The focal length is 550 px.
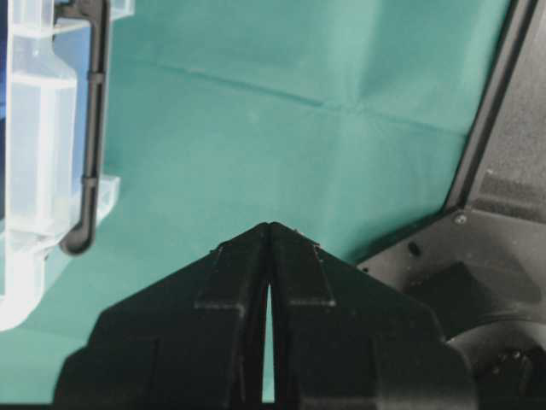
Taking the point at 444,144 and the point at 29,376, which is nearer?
the point at 444,144

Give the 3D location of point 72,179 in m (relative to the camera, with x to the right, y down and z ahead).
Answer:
(-0.109, -0.019, 0.308)

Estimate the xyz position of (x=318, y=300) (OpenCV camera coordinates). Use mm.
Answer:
(8, 15, 95)

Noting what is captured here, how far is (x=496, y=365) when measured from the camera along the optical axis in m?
0.353

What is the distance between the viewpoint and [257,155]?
0.417m

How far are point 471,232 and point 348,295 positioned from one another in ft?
1.088

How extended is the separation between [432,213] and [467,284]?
2.35 inches

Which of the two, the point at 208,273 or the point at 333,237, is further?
the point at 333,237

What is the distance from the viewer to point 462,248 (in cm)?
40.6

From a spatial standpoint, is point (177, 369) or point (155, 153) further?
point (155, 153)

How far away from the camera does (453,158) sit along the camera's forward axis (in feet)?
1.358

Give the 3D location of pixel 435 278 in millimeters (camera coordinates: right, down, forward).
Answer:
(125, 49, 417)

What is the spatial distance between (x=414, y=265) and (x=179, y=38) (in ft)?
0.776

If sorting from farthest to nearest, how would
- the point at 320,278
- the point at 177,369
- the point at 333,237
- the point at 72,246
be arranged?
1. the point at 333,237
2. the point at 72,246
3. the point at 320,278
4. the point at 177,369

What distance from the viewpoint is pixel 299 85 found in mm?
399

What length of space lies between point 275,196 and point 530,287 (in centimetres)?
18.9

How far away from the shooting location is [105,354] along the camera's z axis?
7.9 cm

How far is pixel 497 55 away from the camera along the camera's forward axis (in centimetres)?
38.6

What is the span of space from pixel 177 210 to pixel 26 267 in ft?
0.560

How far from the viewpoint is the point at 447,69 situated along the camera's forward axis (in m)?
0.393

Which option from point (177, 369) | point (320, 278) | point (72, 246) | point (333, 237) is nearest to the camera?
point (177, 369)

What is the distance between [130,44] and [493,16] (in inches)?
9.95

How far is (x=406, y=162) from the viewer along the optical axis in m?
0.416
